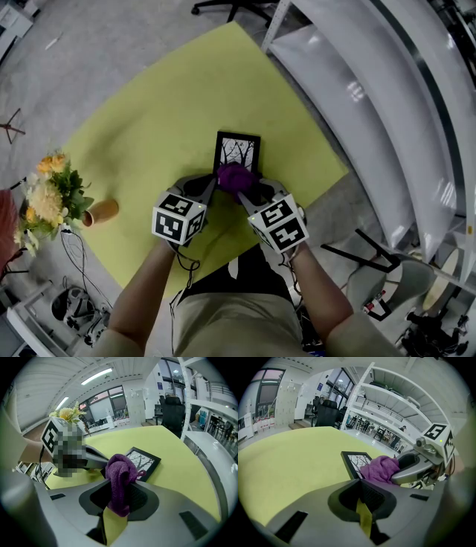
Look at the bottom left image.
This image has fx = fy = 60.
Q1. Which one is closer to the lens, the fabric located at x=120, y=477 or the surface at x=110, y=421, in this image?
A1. the fabric located at x=120, y=477

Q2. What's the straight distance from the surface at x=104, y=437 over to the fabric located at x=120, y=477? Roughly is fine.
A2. ~40 centimeters

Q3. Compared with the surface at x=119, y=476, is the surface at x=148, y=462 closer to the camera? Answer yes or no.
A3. no

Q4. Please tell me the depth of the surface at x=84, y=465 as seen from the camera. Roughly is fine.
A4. ~12 centimeters

